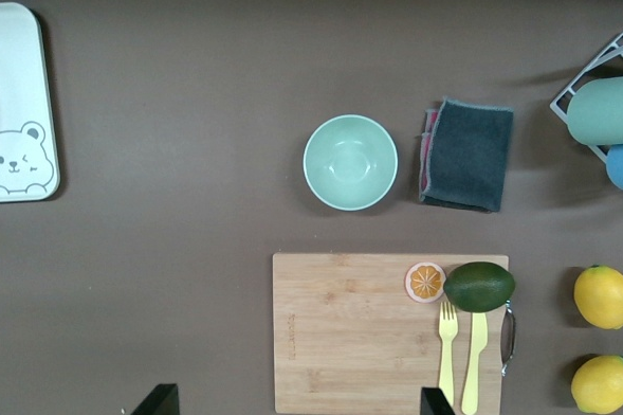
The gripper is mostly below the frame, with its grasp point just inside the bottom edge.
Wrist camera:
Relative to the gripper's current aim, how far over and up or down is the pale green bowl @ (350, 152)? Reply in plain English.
The end effector points straight at the pale green bowl after shifting 4.2 cm right and 14.2 cm up.
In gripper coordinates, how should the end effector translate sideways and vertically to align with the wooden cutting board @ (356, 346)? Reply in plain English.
The in-plane displacement from the gripper axis to the wooden cutting board @ (356, 346) amounts to 5.3 cm right and 13.1 cm down.
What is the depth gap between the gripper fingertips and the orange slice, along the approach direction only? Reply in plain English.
The forward offset of the orange slice from the gripper's fingertips along the gripper's pointing direction is 40.4 cm.
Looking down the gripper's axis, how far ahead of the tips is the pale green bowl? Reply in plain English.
Along the tool axis, the pale green bowl sits beyond the tool tip by 41.4 cm.
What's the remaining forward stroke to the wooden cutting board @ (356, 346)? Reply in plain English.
Along the tool axis, the wooden cutting board sits beyond the tool tip by 41.2 cm.
